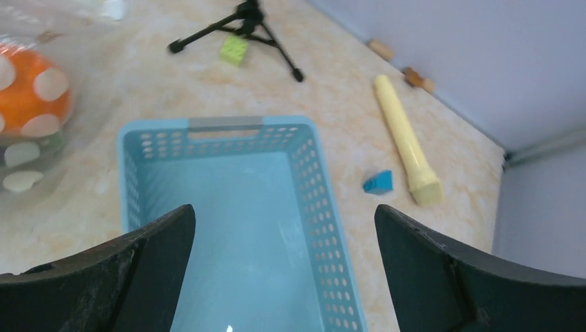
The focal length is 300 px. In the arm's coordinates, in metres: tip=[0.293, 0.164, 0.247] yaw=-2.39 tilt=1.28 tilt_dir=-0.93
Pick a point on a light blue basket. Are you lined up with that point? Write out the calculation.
Light blue basket: pixel (238, 166)
Going straight down, the gripper lands at: (215, 255)
Offset right in the picture: about 0.019 m
Offset up in the picture: about 0.114 m
Picture right, in the arm's axes = (cos(yaw), sin(yaw)) = (cos(-2.39), sin(-2.39)) = (-0.731, -0.683)
Picture up, in the arm's axes = (-sin(yaw), cos(yaw)) = (0.683, -0.731)
Move = offset right * picture right + offset up * picture up = 0.019 * (-0.731, -0.683) + 0.114 * (0.683, -0.731) = (0.064, -0.096) m
Goal = tip + move = (0.293, 0.164) + (0.064, -0.096) = (0.357, 0.068) m
Length of the move = sqrt(0.064^2 + (-0.096)^2) = 0.115 m
Lined up (within 0.02 m)? 0.115 >= 0.02, so no
